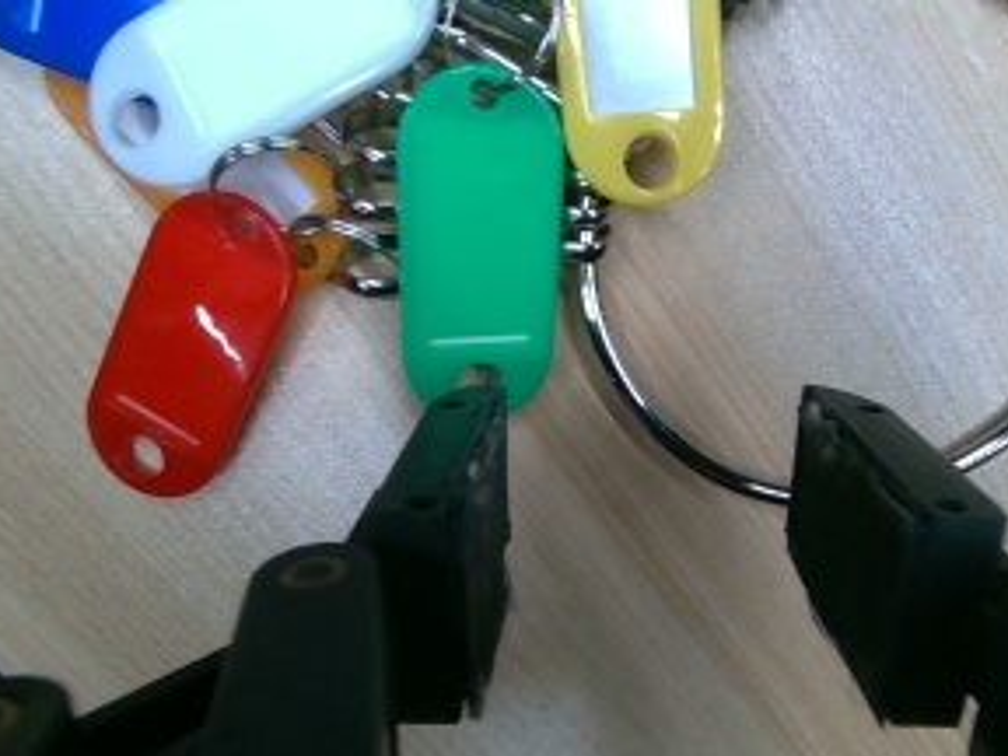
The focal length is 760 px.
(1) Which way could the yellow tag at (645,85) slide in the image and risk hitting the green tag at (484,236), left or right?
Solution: left
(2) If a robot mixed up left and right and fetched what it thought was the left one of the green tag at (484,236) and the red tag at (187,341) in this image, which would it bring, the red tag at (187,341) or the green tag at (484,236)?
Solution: the green tag
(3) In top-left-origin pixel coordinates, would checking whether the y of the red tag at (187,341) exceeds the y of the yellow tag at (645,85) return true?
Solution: yes
